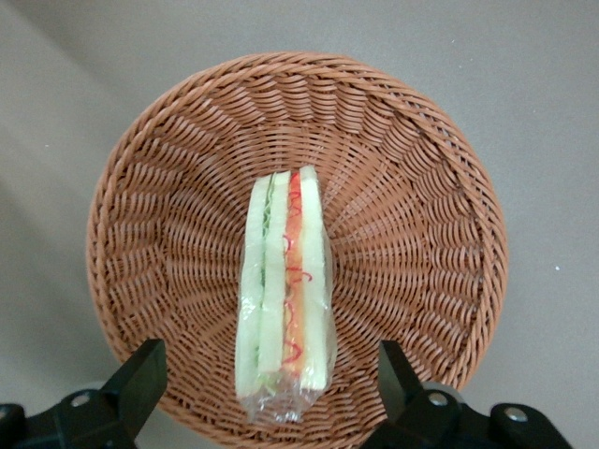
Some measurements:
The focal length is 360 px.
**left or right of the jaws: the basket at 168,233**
Left

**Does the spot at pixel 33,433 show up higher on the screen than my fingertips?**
No

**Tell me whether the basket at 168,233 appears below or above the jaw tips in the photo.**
Above

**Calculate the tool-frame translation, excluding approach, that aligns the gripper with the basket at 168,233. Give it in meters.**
Left by 0.097 m and up by 0.026 m

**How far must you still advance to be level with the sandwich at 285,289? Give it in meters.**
0.045 m

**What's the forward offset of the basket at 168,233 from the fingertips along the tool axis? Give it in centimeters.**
14.2 cm

